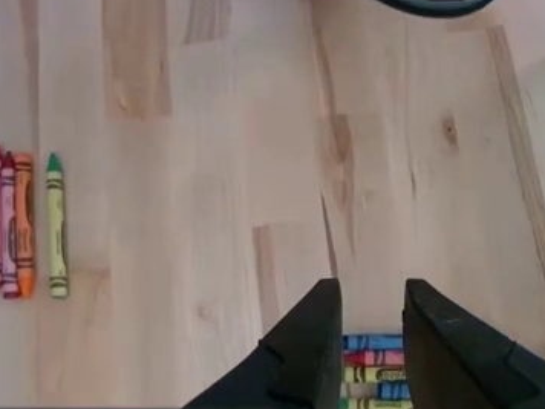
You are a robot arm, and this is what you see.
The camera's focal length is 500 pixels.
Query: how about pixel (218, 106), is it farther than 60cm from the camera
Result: no
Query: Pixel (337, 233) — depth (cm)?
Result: Maybe 29.3cm.
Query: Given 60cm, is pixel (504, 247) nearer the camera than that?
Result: yes
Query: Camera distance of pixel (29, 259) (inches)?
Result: About 12.3in.
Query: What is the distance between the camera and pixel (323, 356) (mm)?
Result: Roughly 71mm from the viewpoint.
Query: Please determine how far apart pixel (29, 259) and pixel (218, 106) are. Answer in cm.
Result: 14.5cm
